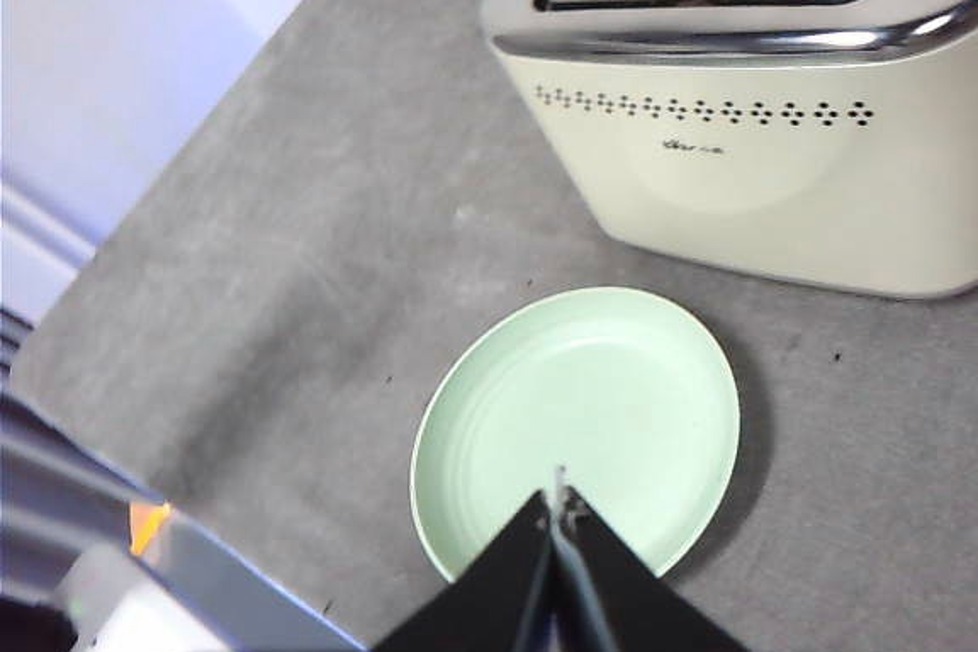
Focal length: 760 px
Is the plate @ (605, 384) more than 20 cm distant from the gripper fingertips along a straight line? True or false?
Answer:
True
hey, in this photo is the toaster on the left or right side of the plate @ (605, 384)?
Answer:
Right
To be at the plate @ (605, 384), must the toaster go farther from the camera or closer to it?
Answer:
Farther
relative to the plate @ (605, 384), is the toaster down or up in the photo
Answer:
Up
